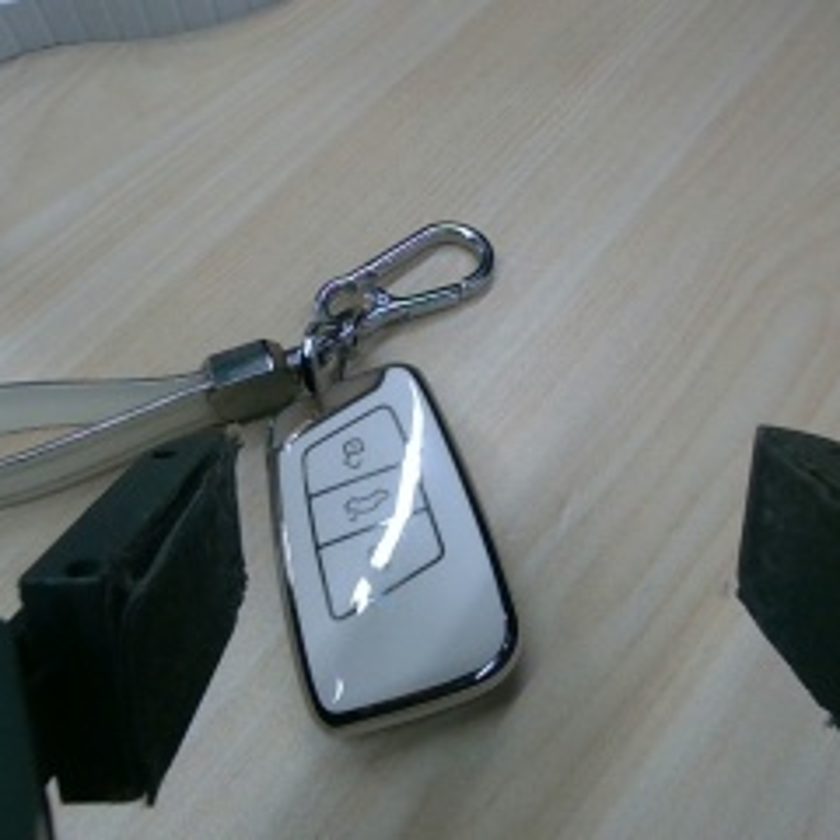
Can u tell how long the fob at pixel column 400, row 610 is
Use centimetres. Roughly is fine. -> The overall length of the fob at pixel column 400, row 610 works out to 6 centimeters.
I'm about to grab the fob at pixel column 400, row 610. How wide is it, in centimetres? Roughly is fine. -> To fit around the fob at pixel column 400, row 610, the fingers should spread 4 centimeters.
